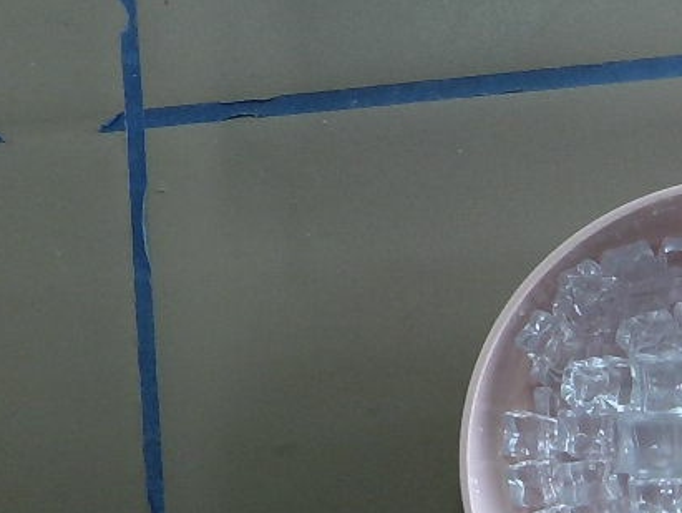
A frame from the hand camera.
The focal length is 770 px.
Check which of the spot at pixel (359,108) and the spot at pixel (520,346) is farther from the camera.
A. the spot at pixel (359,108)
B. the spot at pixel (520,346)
A.
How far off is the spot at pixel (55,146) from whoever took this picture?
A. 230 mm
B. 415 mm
B.
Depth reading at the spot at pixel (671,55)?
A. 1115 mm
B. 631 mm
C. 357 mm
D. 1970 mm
C.
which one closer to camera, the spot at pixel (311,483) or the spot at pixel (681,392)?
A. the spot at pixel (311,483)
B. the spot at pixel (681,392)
B.
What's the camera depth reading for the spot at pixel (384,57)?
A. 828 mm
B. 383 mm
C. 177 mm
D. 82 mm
B.
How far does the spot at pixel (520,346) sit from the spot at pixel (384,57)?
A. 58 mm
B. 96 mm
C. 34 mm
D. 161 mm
D.
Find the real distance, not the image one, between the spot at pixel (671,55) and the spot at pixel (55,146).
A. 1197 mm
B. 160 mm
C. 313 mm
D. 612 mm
C.
